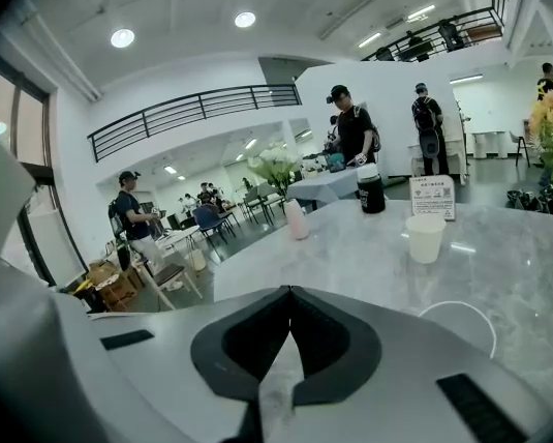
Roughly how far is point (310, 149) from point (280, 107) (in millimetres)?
1641

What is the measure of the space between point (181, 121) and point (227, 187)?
2.343m

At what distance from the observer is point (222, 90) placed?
10.570ft

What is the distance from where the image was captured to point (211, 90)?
3.146 m

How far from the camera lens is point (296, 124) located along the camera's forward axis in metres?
4.209

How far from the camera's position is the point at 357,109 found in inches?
49.67

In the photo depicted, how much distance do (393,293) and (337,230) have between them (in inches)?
10.85

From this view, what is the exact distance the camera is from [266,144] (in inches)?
182.67

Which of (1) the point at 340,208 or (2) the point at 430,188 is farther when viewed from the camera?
(1) the point at 340,208

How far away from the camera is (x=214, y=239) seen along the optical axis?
340.5cm

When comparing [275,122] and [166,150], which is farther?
[275,122]

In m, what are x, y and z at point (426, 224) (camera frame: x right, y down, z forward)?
(0.263, 0.009, 0.206)

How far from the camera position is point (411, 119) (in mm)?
1858

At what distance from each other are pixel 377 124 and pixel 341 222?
3301mm

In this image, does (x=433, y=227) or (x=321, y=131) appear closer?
(x=433, y=227)

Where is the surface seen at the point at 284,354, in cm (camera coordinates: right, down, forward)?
(0.8, 18.9, 18.6)

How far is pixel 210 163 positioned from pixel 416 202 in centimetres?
512.3

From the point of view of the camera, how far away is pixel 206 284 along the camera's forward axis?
6.008 feet

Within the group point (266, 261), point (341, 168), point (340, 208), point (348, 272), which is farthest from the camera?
point (341, 168)

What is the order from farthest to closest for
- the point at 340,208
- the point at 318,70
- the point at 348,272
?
the point at 318,70
the point at 340,208
the point at 348,272

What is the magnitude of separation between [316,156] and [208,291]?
11.381 ft

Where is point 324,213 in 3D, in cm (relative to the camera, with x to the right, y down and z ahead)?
(19.8, -3.1, 62.9)

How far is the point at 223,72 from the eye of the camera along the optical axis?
3155 mm
